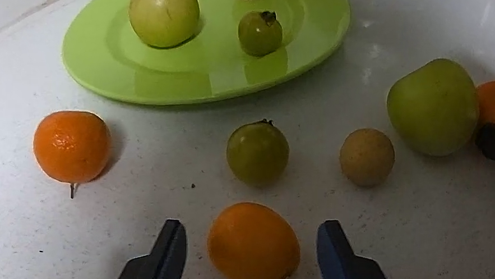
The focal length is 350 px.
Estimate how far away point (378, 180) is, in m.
0.15
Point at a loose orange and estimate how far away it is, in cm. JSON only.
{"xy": [254, 245], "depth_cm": 11.7}
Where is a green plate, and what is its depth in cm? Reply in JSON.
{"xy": [311, 40], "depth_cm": 21.4}
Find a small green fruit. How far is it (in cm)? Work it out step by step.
Location: (259, 33)
Opposite edges: (237, 34), (283, 34)
Size in pixels = 283 - 237 = 46 px
Actual size: about 2.8 cm
Depth = focal length * actual size / size in pixels = 350 * 2.8 / 46 = 21.3 cm
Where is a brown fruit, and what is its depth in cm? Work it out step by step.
Location: (366, 156)
Opposite edges: (353, 184), (380, 131)
Size in pixels = sqrt((380 - 353)^2 + (184 - 131)^2) = 59 px
Actual size: about 2.7 cm
Depth = focal length * actual size / size in pixels = 350 * 2.7 / 59 = 16.0 cm
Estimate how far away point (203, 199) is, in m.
0.16
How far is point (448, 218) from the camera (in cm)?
14.4
